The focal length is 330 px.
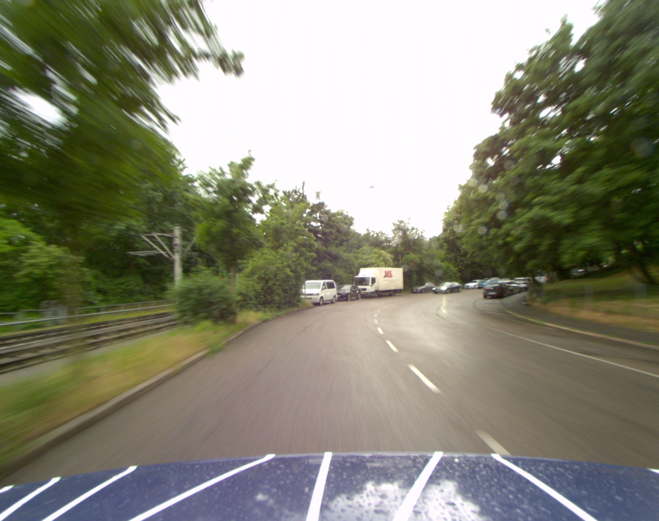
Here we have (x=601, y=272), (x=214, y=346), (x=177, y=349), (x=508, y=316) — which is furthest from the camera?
(x=601, y=272)

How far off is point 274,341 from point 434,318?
9.07 m

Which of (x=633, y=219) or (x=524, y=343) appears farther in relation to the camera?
(x=633, y=219)

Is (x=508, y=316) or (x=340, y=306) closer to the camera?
(x=508, y=316)

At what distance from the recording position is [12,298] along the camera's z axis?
67.3 ft

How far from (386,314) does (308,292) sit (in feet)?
26.7

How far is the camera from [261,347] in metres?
8.82

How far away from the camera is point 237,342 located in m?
9.66

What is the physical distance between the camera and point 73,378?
4631 mm

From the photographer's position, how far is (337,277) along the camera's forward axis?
38.2 metres

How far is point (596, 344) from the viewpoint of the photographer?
8843mm

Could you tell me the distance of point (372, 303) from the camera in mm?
26856

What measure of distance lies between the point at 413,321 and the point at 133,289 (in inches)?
989

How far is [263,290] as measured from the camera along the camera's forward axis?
17.1 meters

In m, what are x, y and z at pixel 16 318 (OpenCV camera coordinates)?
(-16.60, 3.10, 17.00)

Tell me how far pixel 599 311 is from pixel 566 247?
2700 mm

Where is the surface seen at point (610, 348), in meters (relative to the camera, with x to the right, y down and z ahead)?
(7.20, 2.27, 8.23)

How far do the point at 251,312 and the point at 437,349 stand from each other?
9.50 m

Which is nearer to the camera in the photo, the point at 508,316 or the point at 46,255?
the point at 508,316

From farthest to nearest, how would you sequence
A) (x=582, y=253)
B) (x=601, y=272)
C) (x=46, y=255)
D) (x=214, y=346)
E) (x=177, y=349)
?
1. (x=601, y=272)
2. (x=46, y=255)
3. (x=582, y=253)
4. (x=214, y=346)
5. (x=177, y=349)

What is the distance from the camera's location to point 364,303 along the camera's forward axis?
2634 centimetres

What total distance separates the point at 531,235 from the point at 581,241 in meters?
1.89

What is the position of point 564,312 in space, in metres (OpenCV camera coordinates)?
(10.49, 2.37, 14.51)
